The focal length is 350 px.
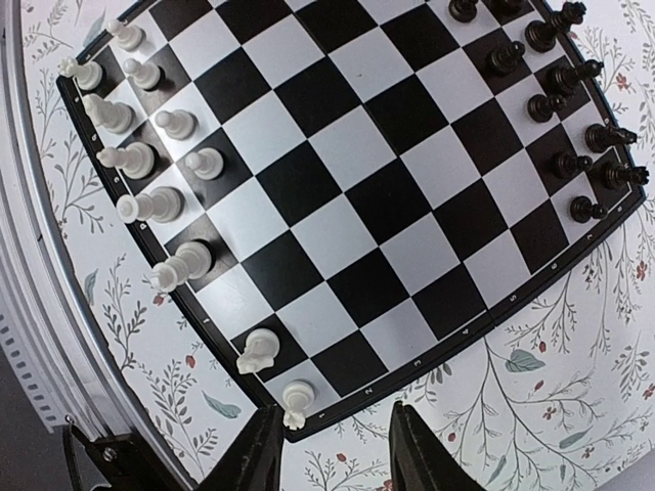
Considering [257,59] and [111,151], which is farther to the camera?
[257,59]

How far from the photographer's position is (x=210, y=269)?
0.17 meters

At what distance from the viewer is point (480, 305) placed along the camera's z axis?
175 mm

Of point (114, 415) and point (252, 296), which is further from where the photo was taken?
point (114, 415)

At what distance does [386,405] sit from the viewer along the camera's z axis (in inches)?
7.98

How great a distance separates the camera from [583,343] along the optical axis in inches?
7.66

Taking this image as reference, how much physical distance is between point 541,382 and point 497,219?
5.06 inches

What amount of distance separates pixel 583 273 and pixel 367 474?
203 mm

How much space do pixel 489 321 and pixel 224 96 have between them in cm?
18.5

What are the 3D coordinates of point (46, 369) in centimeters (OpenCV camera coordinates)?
(-23.0, 10.3, 20.6)

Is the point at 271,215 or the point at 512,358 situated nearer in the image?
the point at 271,215

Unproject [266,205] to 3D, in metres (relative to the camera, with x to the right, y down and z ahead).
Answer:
(-0.031, -0.019, 0.169)

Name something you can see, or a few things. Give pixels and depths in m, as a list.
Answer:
- board [348,205]: 0.168 m

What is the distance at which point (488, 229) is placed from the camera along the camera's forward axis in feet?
0.55

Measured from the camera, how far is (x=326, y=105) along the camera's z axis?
162 millimetres

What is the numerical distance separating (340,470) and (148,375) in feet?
0.49

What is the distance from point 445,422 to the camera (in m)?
0.20

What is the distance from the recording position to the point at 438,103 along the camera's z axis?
160 millimetres
